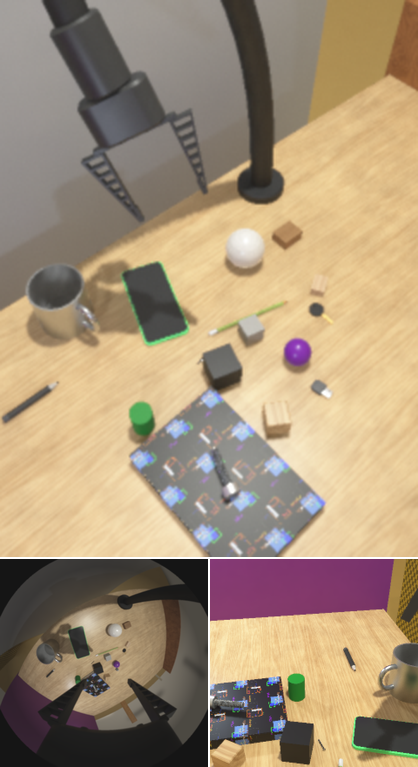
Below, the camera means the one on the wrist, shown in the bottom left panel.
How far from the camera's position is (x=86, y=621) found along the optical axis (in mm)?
274

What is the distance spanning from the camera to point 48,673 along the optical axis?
321mm

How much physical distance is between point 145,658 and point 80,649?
0.53 meters

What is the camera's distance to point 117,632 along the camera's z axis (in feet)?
0.92

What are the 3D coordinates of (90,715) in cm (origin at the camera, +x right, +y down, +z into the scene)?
(-19.0, 73.2, 78.9)

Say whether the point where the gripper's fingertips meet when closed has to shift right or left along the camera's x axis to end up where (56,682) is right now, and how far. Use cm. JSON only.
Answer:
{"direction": "left", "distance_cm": 31.0}

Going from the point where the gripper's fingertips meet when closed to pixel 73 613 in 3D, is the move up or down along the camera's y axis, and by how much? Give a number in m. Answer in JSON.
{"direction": "up", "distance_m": 0.251}

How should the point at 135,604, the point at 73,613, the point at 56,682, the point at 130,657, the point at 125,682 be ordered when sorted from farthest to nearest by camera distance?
the point at 125,682 → the point at 130,657 → the point at 56,682 → the point at 135,604 → the point at 73,613

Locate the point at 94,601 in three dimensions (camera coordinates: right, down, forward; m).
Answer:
(-0.044, -0.279, 0.230)

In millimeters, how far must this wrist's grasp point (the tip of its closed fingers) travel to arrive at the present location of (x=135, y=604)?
449

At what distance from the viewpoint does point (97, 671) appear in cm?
37.6

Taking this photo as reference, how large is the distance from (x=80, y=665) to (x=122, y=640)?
0.28 meters

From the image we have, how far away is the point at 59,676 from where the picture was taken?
35.9 cm

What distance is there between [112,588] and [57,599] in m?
0.79

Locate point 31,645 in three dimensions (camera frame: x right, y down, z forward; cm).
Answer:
(-136.5, -32.6, 80.0)

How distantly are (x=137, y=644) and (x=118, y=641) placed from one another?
15.9 cm

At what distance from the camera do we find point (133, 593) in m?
0.24

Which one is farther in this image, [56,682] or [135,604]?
[56,682]

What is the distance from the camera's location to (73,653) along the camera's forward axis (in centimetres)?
32.9

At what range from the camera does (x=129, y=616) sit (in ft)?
1.05

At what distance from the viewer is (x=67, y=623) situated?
0.25 m

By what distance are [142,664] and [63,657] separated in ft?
2.01

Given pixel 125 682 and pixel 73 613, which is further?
pixel 125 682

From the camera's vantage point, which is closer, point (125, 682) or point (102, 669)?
point (102, 669)

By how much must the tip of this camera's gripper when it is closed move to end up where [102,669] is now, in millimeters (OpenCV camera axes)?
(-14, -2, 243)

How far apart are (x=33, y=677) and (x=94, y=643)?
0.46 metres

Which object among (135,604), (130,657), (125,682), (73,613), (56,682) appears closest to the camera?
(73,613)
